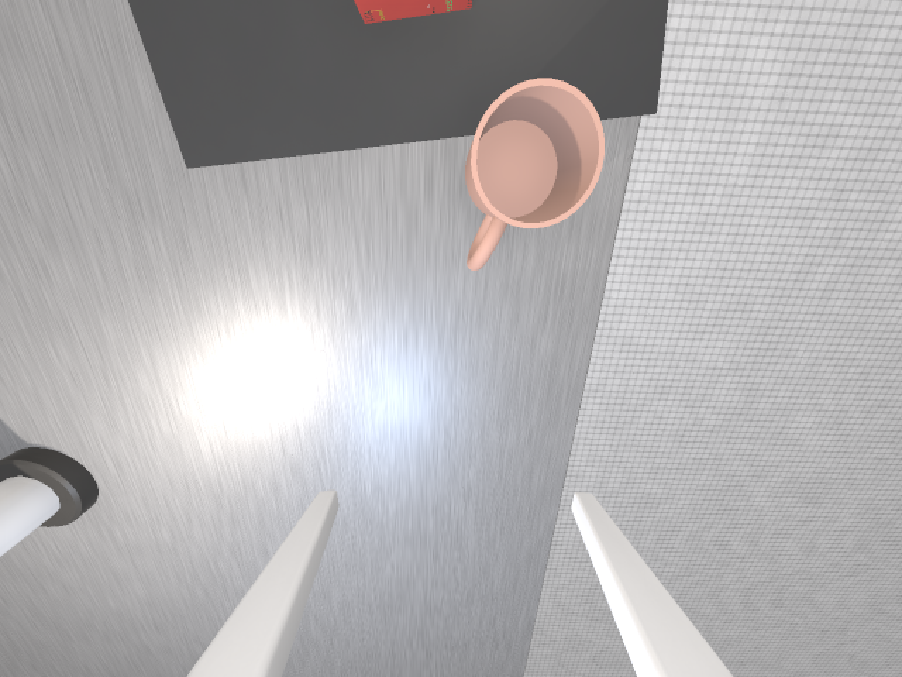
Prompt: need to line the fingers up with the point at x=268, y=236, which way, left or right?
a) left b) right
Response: a)

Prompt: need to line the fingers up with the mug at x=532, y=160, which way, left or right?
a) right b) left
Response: a)

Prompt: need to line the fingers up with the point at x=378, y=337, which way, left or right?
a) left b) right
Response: a)

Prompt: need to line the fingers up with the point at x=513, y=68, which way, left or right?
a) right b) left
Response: a)

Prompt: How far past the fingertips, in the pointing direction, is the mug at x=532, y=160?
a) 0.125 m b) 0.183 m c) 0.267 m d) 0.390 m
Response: b)

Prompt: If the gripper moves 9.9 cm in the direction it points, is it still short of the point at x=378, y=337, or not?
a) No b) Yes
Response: b)

